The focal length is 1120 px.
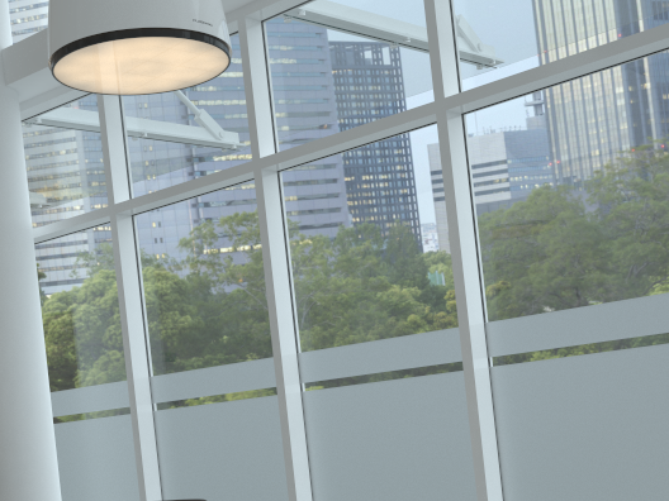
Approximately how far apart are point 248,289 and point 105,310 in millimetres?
1621

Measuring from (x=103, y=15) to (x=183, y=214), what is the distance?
3749 millimetres

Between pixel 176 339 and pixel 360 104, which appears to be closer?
pixel 360 104

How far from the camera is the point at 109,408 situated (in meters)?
9.31

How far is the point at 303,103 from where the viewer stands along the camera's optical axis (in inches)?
320

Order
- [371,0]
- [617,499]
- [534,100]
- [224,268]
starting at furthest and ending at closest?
[224,268] → [371,0] → [534,100] → [617,499]

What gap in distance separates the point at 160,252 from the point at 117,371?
1099mm

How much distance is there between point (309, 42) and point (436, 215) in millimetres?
1654

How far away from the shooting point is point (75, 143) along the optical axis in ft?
31.8

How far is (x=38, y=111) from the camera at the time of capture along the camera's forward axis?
994 cm

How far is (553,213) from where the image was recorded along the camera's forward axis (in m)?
6.81

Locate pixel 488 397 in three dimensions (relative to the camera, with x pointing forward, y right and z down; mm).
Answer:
(6987, 963, 918)

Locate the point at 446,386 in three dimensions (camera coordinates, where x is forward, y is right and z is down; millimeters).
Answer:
(7239, 726, 877)

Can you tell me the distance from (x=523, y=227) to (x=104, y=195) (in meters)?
3.96

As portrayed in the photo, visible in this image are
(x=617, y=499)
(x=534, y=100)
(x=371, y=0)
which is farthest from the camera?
(x=371, y=0)

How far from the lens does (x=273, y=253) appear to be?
26.5 feet

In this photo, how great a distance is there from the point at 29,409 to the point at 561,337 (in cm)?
447

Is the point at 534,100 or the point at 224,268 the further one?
the point at 224,268

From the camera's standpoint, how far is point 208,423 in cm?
860

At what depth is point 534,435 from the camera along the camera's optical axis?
22.3ft

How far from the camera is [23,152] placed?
9505 millimetres

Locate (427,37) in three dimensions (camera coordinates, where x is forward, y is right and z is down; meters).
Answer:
(7.28, 0.58, -1.31)
